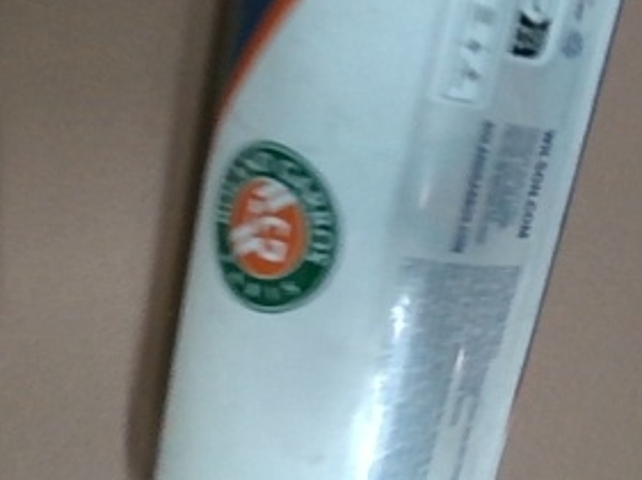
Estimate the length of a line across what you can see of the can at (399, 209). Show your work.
True size: about 6.7 cm
Opposite edges: (208, 157), (554, 251)
Size in the image = sqrt((554 - 208)^2 + (251 - 157)^2) = 359 px
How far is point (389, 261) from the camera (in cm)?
15.2
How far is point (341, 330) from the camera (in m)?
0.155
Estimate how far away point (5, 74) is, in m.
0.206
